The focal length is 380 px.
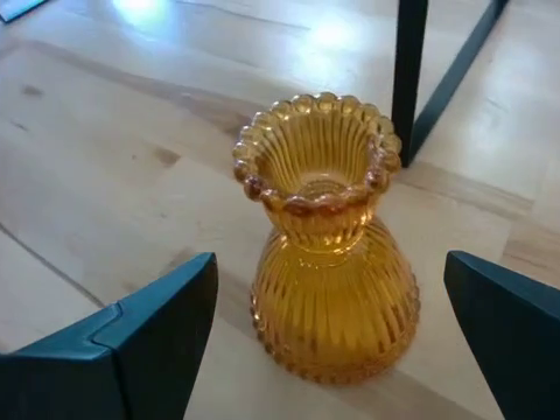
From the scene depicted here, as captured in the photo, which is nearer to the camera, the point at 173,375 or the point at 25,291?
the point at 173,375

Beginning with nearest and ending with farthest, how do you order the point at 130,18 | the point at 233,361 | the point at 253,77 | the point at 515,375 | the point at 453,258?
the point at 515,375 < the point at 453,258 < the point at 233,361 < the point at 253,77 < the point at 130,18

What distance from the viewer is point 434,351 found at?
13.9 cm

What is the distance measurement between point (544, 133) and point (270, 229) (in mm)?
154

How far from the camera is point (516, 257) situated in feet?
0.506

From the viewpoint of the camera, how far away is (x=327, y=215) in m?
0.084

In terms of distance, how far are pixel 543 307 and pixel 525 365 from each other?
0.014 m

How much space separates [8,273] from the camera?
0.195 metres

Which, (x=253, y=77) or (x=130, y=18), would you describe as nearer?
(x=253, y=77)

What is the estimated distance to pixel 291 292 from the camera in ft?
0.407

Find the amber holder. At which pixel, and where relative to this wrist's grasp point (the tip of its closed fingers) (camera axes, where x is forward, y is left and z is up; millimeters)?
(324, 293), offset (12, 3, -8)

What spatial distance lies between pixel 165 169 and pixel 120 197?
1.11 inches

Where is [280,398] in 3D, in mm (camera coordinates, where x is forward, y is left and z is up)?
(140, 0, -70)

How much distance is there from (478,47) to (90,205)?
0.852 feet

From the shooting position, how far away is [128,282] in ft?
0.591

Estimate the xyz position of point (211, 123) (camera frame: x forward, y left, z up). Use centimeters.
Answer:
(23.7, 4.2, 5.4)

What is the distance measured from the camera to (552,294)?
0.074 metres

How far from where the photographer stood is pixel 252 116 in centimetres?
23.5
